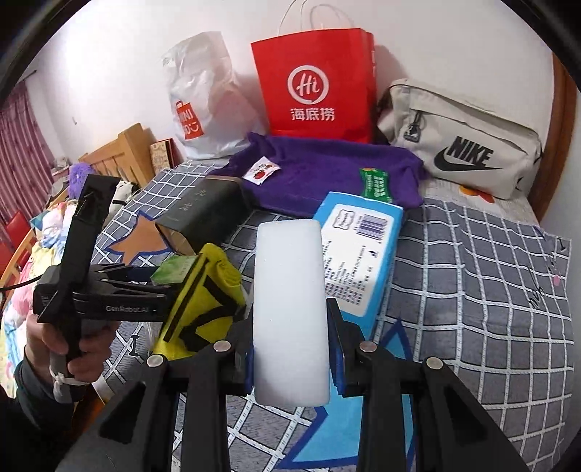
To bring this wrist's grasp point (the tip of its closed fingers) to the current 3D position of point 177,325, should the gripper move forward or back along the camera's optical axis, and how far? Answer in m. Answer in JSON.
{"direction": "forward", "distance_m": 0.024}

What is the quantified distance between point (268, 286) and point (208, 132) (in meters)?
0.476

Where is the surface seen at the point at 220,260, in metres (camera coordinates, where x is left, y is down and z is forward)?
(0.065, 0.012, 0.187)

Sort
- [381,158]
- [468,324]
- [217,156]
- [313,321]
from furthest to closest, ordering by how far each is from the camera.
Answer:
[217,156] > [381,158] > [468,324] > [313,321]

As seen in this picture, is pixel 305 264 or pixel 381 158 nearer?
pixel 305 264

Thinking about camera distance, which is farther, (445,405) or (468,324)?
(468,324)

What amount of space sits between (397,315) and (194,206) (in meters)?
0.273

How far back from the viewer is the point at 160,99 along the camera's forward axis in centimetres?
61.5

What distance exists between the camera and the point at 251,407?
0.517 feet

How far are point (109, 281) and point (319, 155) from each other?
1.374 ft

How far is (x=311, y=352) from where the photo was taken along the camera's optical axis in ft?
0.272

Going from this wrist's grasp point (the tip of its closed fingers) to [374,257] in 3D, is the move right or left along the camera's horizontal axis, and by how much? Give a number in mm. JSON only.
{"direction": "right", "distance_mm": 66}

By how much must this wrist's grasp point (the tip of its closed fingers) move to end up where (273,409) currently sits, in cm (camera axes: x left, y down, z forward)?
(2.0, 10.3, 2.6)

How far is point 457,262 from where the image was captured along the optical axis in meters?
0.214

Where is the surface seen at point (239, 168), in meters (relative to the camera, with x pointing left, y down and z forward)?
(0.111, -0.156, 0.415)

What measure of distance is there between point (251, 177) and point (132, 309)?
33.3 cm

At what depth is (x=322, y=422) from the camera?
14.2 centimetres

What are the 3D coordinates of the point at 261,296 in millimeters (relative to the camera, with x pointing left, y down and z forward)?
(15, 21, 94)

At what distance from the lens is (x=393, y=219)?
0.209 m

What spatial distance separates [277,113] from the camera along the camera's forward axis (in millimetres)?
429

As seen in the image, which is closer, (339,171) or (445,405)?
(445,405)

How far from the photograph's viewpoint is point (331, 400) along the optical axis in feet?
0.511

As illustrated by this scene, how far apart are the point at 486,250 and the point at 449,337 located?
0.161 m

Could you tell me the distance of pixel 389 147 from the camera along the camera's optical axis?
0.365 meters

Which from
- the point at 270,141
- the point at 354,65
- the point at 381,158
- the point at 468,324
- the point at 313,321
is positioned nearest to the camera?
the point at 313,321

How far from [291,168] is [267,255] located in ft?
1.134

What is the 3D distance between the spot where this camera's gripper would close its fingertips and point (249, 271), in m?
0.145
